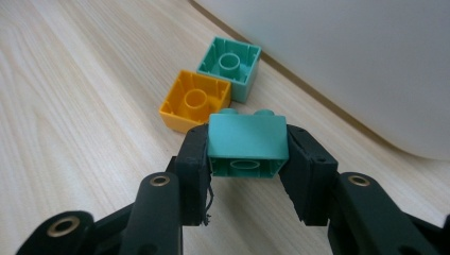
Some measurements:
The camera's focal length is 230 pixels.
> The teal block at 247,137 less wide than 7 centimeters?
Yes.
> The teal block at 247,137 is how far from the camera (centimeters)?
9.0
